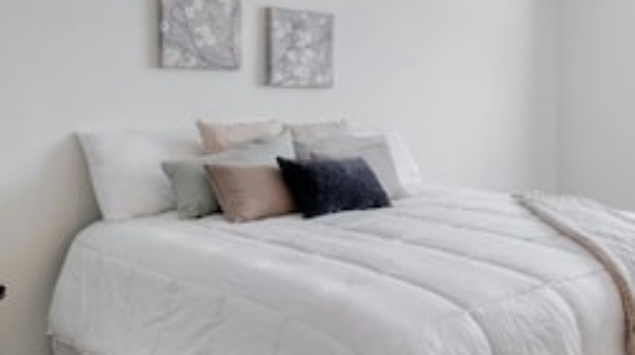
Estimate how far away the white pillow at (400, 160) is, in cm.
389.6
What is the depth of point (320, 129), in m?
3.639
